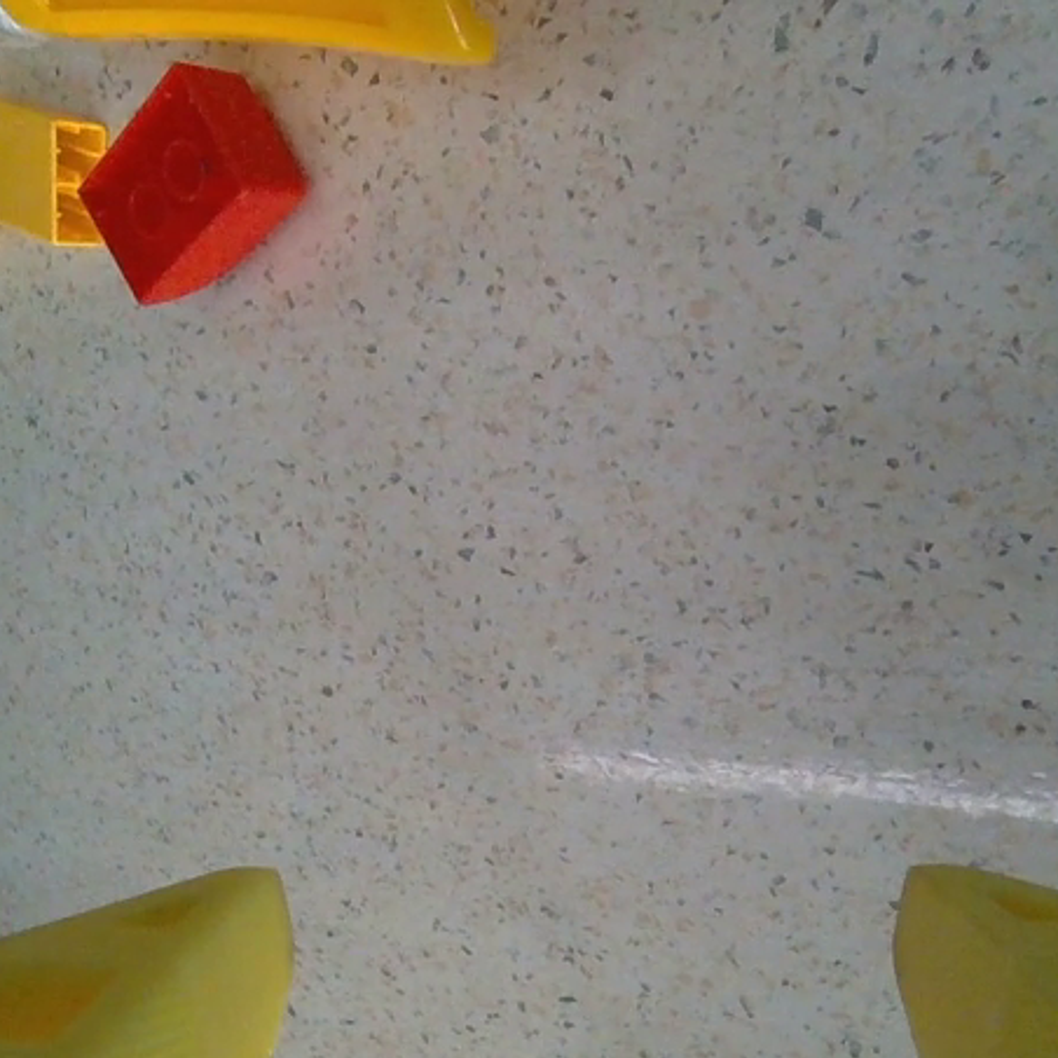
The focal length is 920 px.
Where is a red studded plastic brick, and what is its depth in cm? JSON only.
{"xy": [202, 174], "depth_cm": 20.3}
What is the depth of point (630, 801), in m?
0.226
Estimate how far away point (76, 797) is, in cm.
35.1
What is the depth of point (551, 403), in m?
0.204
